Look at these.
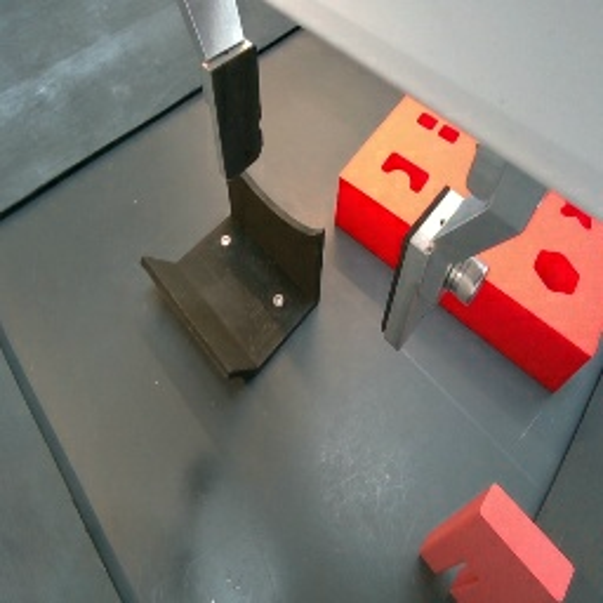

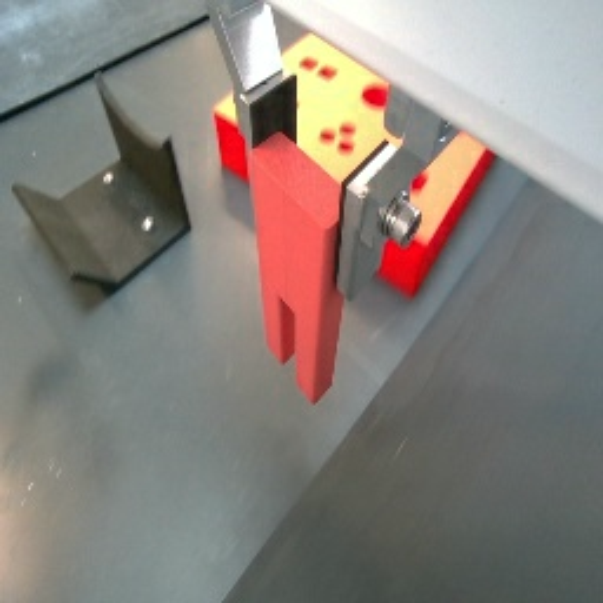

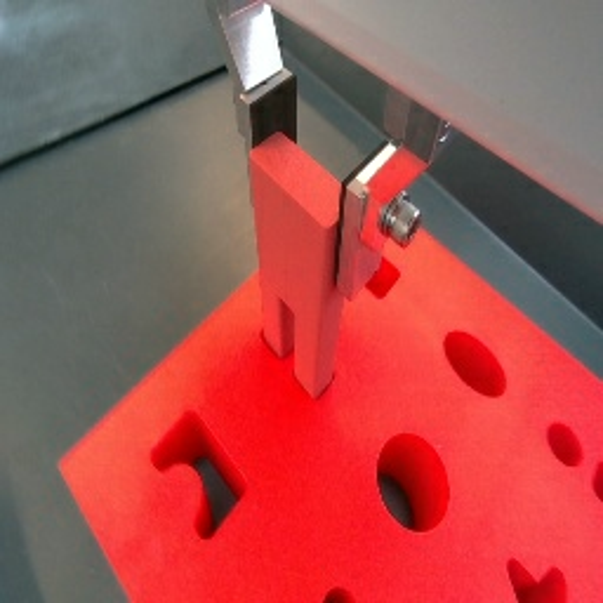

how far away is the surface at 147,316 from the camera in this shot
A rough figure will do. 26 cm
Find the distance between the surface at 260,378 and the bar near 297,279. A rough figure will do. 7 cm
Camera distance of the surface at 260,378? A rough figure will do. 19 cm
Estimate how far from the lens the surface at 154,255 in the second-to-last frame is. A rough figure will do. 33 cm
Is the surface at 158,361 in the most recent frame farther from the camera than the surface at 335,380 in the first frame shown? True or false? false
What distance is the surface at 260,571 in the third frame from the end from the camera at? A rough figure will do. 25 cm
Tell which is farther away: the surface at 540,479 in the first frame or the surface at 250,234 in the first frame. the surface at 250,234 in the first frame
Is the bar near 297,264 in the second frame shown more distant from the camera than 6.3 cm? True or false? true
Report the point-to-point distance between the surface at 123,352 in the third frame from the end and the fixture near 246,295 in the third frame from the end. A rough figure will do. 11 cm
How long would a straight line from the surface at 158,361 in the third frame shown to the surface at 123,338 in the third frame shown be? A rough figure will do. 3 cm
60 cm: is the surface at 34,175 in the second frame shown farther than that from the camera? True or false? false
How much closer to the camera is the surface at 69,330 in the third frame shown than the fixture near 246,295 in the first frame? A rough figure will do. 9 cm
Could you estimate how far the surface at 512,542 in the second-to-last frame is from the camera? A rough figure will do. 13 cm
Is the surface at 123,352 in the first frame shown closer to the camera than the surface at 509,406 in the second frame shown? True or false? false
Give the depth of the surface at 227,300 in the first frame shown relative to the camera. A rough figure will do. 34 cm
